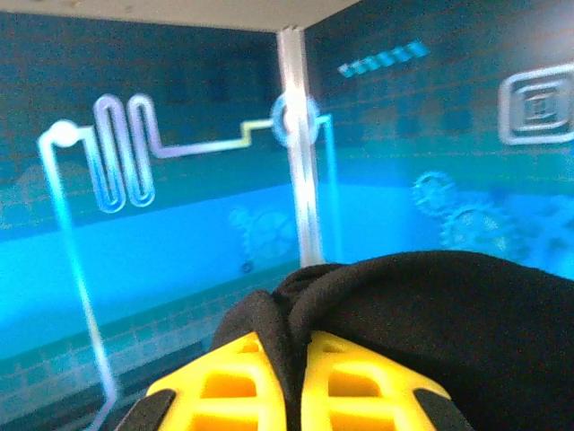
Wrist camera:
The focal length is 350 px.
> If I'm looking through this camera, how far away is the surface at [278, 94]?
About 792 millimetres from the camera.
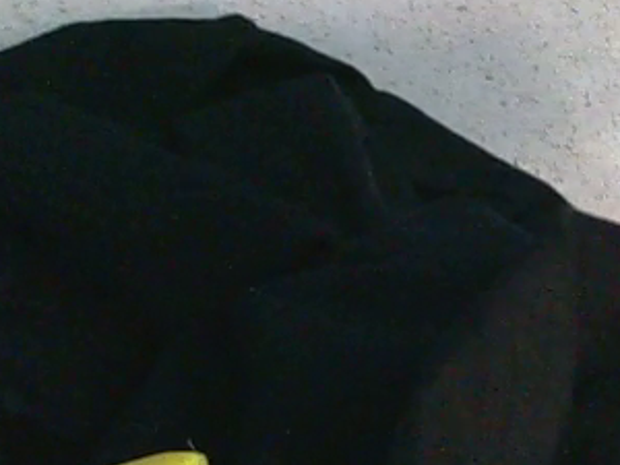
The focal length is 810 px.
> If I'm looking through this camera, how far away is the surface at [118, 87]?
About 300 millimetres from the camera.
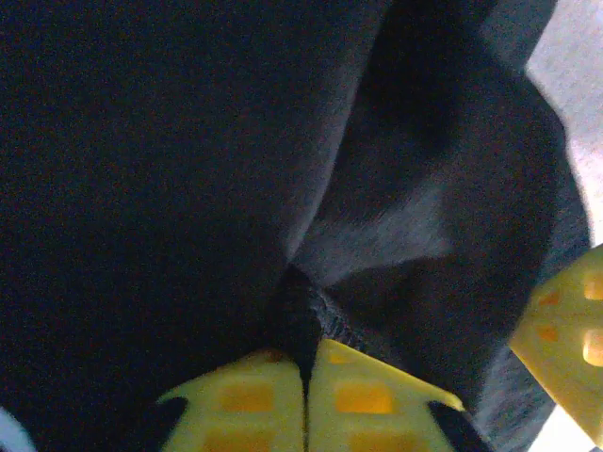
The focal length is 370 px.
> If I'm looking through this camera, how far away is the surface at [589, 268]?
About 108 millimetres from the camera.
